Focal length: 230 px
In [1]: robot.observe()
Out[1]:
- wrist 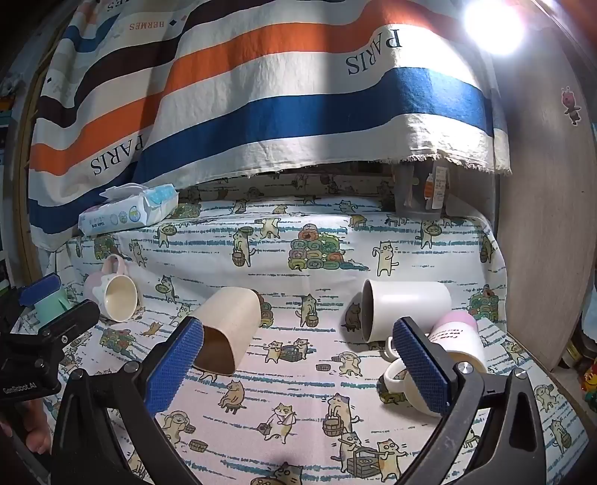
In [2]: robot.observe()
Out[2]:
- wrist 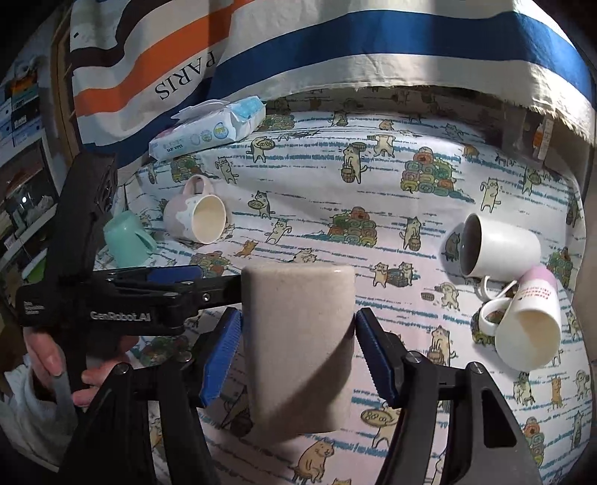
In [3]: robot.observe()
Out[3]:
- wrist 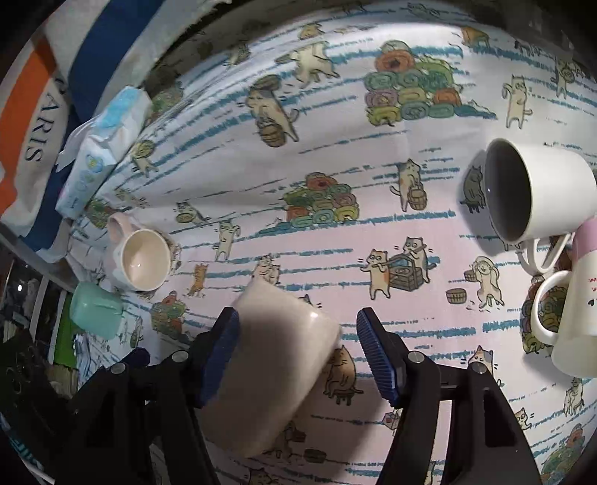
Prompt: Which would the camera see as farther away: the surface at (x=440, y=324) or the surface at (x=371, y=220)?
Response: The surface at (x=371, y=220).

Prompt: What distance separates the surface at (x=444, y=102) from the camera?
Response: Approximately 11cm.

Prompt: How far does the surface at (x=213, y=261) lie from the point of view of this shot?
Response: Approximately 26cm.

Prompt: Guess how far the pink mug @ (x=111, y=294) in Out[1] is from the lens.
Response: Approximately 29cm.

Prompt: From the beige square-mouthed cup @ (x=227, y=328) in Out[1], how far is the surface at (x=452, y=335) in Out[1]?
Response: Approximately 21cm.

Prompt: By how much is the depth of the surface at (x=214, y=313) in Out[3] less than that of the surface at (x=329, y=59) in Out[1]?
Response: 4cm.

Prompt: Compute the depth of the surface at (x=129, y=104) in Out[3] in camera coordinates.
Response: Approximately 17cm.

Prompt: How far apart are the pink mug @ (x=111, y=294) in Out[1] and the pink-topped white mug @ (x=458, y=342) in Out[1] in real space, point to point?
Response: Approximately 47cm.

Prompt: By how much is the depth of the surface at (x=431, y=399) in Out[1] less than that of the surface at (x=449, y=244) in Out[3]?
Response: 10cm.

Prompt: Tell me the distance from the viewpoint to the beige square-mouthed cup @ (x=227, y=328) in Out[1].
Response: Approximately 21cm.

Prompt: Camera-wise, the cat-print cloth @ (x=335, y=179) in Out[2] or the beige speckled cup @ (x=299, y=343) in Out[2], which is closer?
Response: The beige speckled cup.

